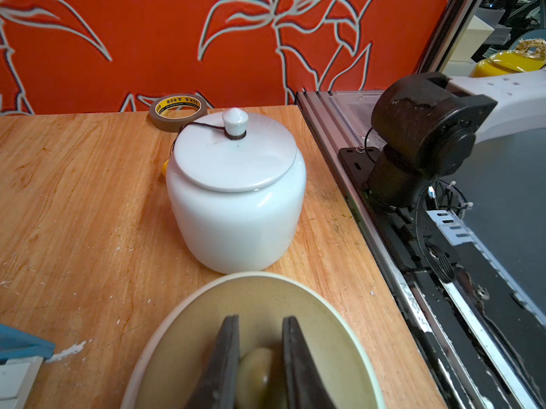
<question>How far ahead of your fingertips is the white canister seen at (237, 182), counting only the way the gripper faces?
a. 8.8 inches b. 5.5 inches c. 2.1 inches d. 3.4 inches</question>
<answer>d.</answer>
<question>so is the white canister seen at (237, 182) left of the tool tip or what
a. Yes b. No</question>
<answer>a.</answer>
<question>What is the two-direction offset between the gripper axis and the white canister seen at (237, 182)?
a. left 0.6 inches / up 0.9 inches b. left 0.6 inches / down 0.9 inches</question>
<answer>a.</answer>
